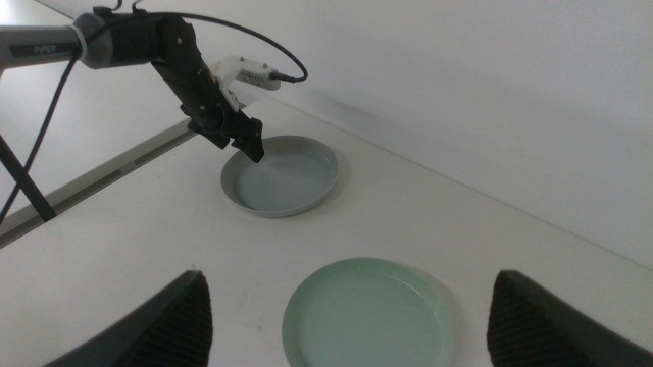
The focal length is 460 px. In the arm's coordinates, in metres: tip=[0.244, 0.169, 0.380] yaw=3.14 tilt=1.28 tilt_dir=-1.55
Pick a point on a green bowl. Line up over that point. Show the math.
Green bowl: at (368, 312)
Going straight down, the gripper lands: below the picture
Gap right in the picture: about 0.020 m
Gap up in the picture: about 0.266 m
Picture right, in the arm's axes = (cos(yaw), sin(yaw)) = (cos(3.14), sin(3.14)) = (-1.000, 0.002)
Picture up, in the arm's axes = (-sin(yaw), cos(yaw)) = (-0.002, -1.000)
Move = gap right * picture right + gap up * picture up = 0.020 * (-1.000, 0.002) + 0.266 * (-0.002, -1.000) = (-0.021, -0.266) m
Target = tip + move = (0.244, 0.169) + (-0.021, -0.266) = (0.223, -0.097) m
Distance to move = sqrt((-0.021)^2 + (-0.266)^2) = 0.267 m
Lined up before the move (within 0.02 m)? 0.267 >= 0.02, so no
